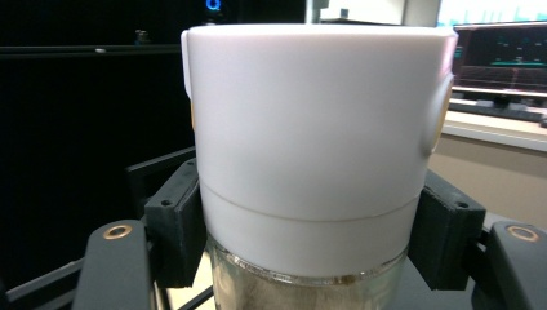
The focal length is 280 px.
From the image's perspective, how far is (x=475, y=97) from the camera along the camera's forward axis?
1774 millimetres

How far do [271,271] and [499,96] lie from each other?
2225mm

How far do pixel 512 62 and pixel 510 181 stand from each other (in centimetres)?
103.7

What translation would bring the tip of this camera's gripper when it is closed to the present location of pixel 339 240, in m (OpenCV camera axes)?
(0.006, 0.013, -0.050)

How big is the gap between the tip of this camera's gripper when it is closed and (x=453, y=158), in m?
1.505

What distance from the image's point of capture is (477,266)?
0.070 meters

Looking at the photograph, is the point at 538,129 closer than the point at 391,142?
No

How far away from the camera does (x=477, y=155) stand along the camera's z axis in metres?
1.277

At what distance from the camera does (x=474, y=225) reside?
0.235 ft

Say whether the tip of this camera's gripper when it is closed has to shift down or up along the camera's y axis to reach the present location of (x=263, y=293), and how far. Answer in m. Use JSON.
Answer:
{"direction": "down", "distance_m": 0.029}

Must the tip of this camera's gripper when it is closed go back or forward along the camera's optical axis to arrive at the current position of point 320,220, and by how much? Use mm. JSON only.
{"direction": "back", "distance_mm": 53}

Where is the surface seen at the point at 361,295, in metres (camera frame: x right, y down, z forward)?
(0.023, 0.036, 0.072)

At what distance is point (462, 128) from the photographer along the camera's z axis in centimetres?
127.4

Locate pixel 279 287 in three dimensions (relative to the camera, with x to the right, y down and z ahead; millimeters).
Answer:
(2, 33, 69)

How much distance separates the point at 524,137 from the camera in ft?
3.789

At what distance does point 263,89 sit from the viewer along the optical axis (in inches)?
2.00

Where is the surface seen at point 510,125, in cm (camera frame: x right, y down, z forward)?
(107.4, -13.1, 126.0)

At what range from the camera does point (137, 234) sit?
2.63 inches

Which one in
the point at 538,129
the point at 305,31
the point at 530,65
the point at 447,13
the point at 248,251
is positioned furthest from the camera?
the point at 447,13

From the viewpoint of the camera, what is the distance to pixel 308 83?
1.91 inches

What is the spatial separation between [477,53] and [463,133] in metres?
1.006

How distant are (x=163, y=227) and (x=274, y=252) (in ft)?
0.099

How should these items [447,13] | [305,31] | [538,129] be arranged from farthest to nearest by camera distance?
[447,13] > [538,129] > [305,31]

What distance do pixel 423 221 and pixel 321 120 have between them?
0.169 ft

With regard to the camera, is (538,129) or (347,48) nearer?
(347,48)

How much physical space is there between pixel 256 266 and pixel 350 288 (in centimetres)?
2.4

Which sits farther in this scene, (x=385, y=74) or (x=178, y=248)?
(x=178, y=248)
